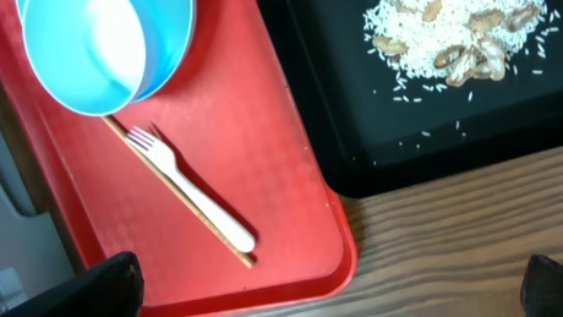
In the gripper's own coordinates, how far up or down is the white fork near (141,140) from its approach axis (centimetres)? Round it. 10 cm down
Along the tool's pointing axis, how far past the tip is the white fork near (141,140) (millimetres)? approx. 266 mm
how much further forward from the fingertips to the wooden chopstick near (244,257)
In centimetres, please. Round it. approx. 22 cm
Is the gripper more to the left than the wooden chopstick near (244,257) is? no
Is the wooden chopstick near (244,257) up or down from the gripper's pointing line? down
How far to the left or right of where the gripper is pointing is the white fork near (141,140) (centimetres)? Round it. 18 cm left
